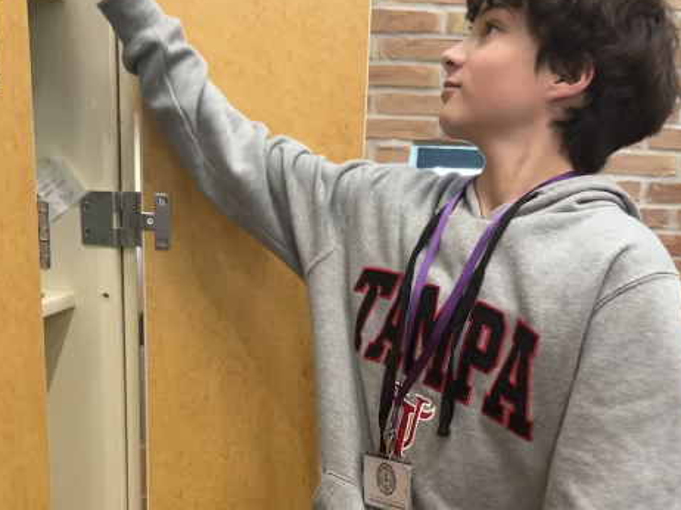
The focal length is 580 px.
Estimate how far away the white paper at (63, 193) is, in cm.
103.4
